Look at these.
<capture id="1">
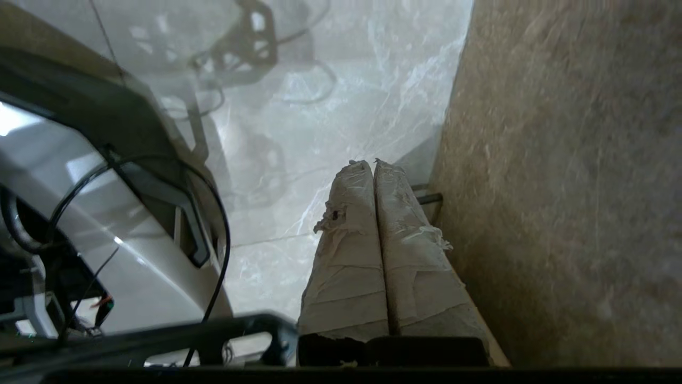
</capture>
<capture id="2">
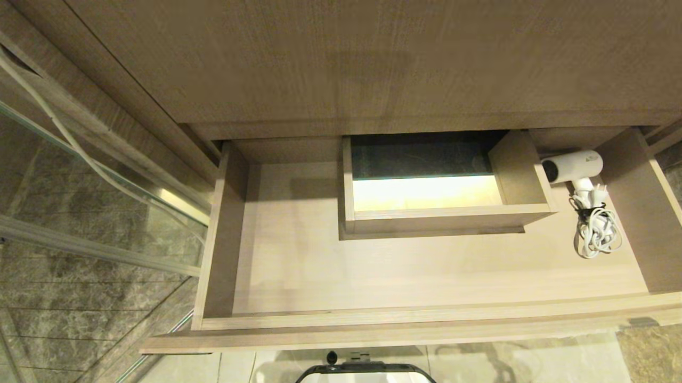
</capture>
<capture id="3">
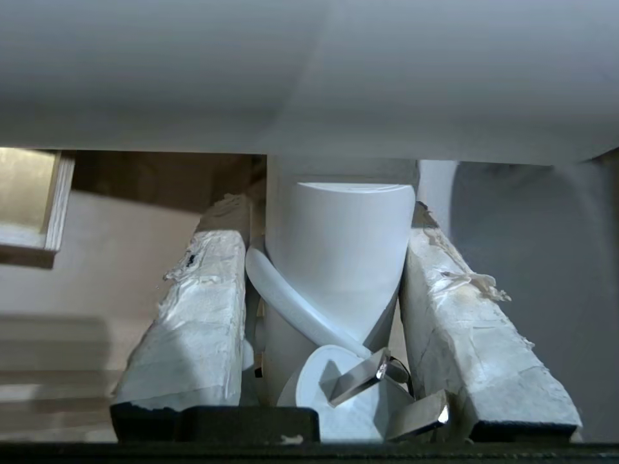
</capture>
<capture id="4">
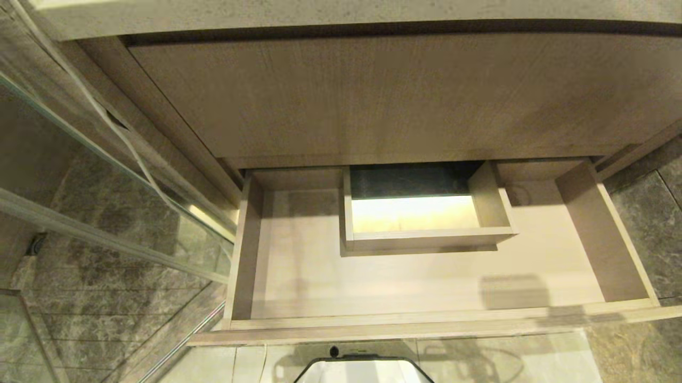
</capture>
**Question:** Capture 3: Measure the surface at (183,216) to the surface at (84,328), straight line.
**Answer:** ~231 millimeters.

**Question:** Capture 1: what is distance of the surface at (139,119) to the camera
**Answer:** ~486 millimeters.

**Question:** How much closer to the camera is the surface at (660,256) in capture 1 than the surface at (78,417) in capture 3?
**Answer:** 75 millimeters.

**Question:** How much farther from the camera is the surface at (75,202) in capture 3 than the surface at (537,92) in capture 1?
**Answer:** 144 millimeters.

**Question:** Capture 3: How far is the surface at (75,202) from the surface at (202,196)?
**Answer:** ~204 millimeters.

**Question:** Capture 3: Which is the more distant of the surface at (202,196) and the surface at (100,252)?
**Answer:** The surface at (202,196).

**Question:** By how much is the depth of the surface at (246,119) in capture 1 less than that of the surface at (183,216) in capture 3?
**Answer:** 138 millimeters.

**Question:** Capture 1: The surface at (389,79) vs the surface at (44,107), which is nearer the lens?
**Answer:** The surface at (44,107).

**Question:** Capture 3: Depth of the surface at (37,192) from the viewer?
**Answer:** ~570 millimeters.

